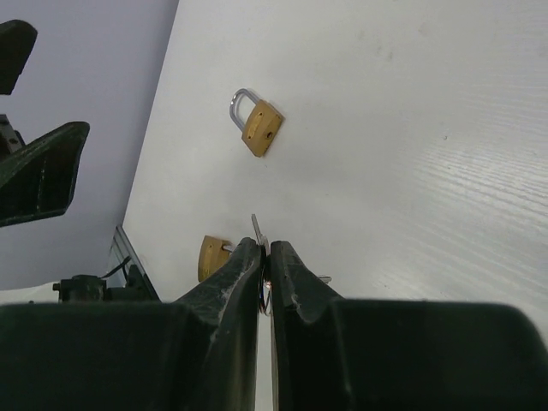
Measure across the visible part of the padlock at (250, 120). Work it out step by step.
Real size ≈ 5.0 cm
Edge pixels: (242, 134), (264, 101)
Size in the image = √((264 - 242)² + (134 - 101)²) = 40 px
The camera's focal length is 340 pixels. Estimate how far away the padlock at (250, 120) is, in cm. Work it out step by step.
Distance = focal length × real size / size in the image = 340 × 5.0 / 40 = 42.5 cm
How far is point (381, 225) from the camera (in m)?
0.27
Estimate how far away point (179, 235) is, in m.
0.56
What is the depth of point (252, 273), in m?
0.10
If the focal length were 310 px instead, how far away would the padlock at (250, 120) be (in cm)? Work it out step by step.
Distance = focal length × real size / size in the image = 310 × 5.0 / 40 = 38.8 cm
